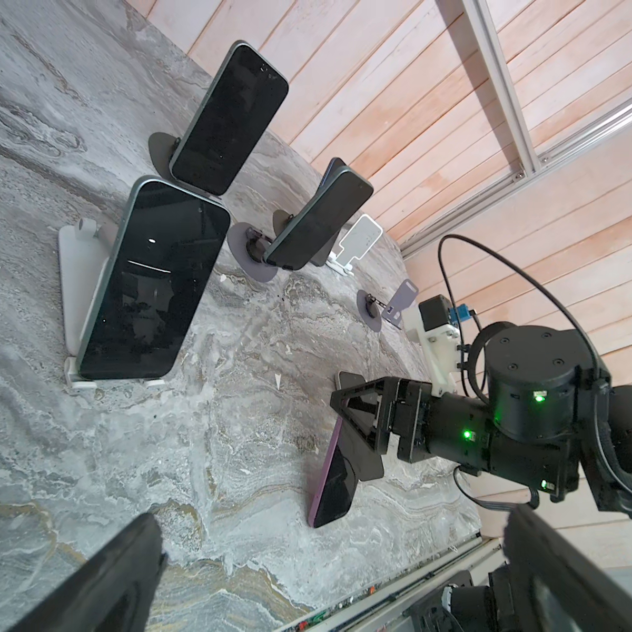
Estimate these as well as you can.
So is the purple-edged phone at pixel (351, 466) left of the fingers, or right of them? right
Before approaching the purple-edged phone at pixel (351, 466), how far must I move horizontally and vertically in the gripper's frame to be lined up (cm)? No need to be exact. right: 3 / down: 23
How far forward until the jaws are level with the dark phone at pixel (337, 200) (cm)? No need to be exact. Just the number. 36
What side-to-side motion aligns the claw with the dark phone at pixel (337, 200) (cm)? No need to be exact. right: 1
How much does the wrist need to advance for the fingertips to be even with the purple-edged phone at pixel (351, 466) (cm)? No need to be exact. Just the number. 24
